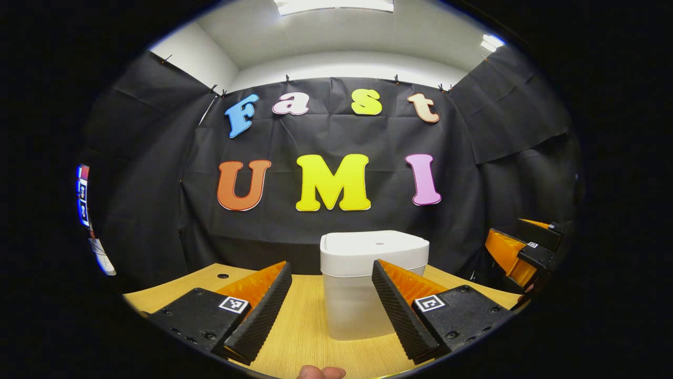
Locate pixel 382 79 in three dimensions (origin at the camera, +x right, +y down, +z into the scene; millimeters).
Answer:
(324, -857, 855)

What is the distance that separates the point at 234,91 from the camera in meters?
0.792

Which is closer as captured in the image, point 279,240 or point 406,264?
point 406,264

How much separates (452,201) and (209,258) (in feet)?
4.157

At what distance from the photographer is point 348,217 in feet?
2.386

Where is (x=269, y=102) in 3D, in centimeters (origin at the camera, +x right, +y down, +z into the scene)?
(-37.7, -59.6, 80.6)

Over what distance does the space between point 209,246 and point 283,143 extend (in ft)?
2.334

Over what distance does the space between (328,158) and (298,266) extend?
0.580m

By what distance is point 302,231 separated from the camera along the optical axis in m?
0.699

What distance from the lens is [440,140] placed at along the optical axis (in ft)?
2.436

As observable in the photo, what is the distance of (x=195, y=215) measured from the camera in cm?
63.0

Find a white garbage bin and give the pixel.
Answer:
(368,284)

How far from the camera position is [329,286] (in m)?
0.227

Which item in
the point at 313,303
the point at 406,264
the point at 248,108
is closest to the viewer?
the point at 406,264

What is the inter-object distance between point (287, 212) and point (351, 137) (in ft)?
1.673

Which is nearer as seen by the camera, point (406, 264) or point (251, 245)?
point (406, 264)

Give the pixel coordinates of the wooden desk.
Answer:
[305, 337]

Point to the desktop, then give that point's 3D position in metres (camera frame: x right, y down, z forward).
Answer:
(223, 276), at (-0.451, 0.386, 0.490)

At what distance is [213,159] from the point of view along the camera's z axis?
0.719m

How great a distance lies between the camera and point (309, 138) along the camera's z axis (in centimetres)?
78.3
